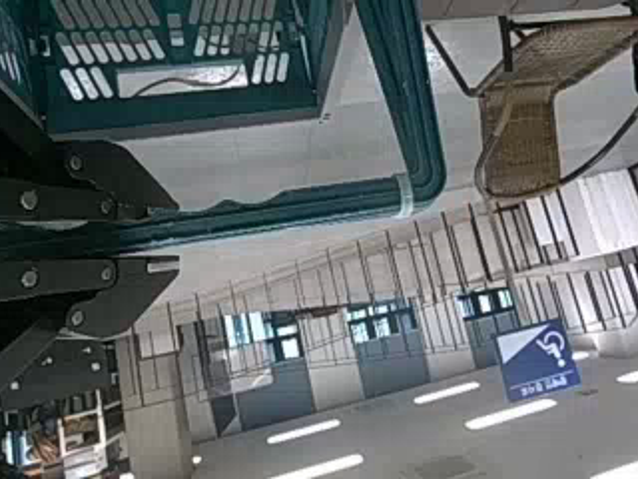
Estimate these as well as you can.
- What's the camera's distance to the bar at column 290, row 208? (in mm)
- 151 mm
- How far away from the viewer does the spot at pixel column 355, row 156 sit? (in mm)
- 2917 mm
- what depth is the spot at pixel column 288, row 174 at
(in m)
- 3.052 m
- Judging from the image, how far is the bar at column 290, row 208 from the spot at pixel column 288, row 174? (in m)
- 2.941 m
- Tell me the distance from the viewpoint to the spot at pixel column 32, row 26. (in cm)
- 29.7 cm
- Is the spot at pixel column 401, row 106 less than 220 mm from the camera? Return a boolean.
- true
